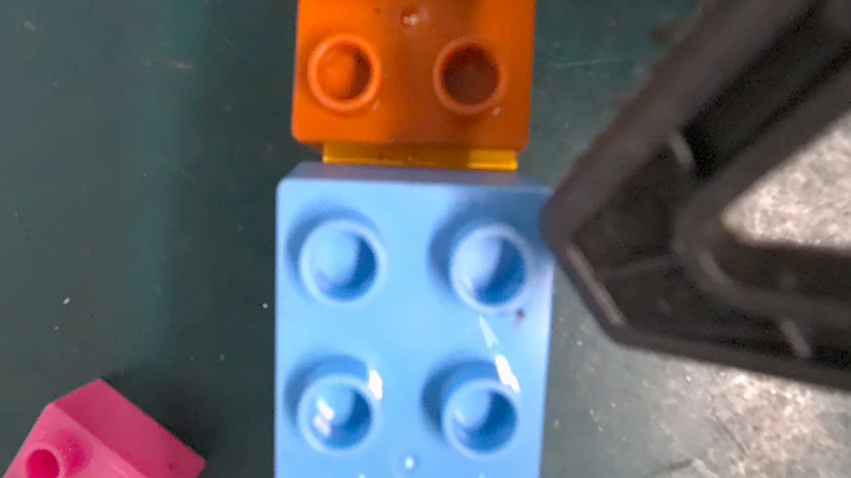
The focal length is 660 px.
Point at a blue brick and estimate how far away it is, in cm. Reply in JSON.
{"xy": [411, 255], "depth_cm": 7.9}
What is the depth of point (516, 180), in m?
0.082
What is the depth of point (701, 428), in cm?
13.8
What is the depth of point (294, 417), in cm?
8.2
